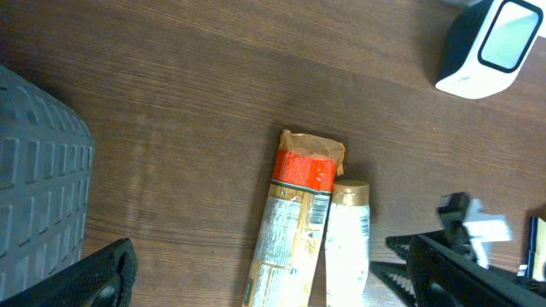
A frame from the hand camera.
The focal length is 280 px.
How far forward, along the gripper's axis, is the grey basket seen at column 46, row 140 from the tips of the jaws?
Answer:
10.2 centimeters.
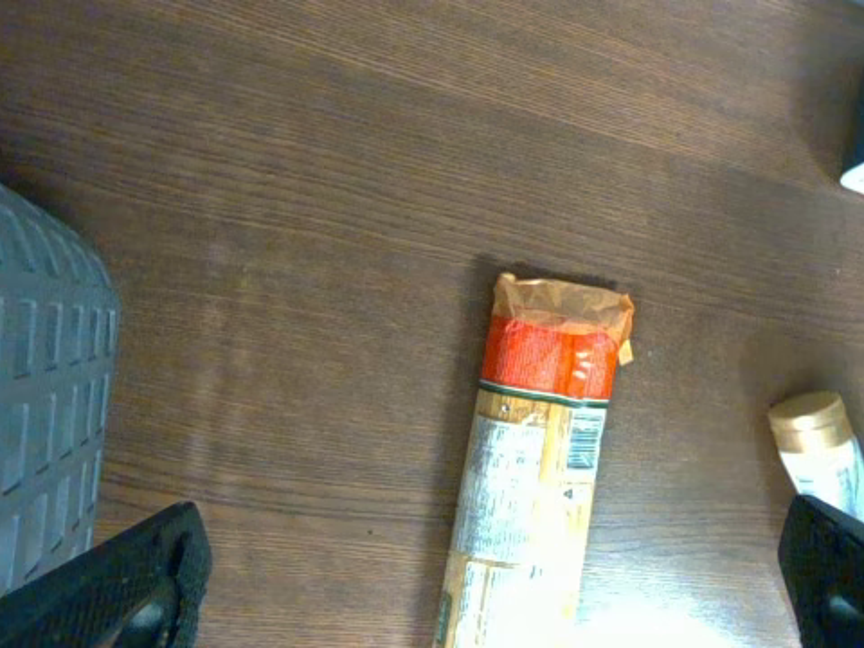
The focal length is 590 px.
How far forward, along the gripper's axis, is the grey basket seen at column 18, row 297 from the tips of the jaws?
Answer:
10.2 centimeters.
